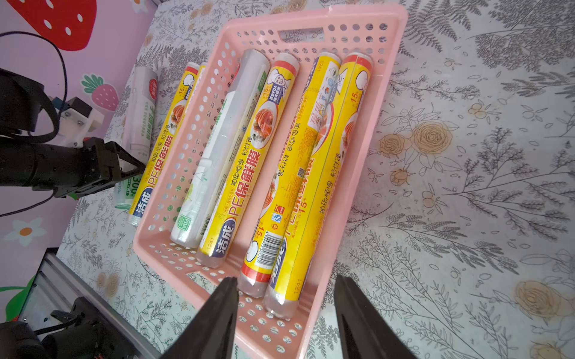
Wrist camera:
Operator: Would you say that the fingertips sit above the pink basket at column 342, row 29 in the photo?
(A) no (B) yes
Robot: (A)
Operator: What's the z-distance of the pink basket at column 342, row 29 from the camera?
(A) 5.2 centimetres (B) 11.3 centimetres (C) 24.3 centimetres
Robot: (C)
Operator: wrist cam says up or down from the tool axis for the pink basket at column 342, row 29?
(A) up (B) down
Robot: (A)
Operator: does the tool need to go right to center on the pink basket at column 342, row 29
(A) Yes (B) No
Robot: (A)
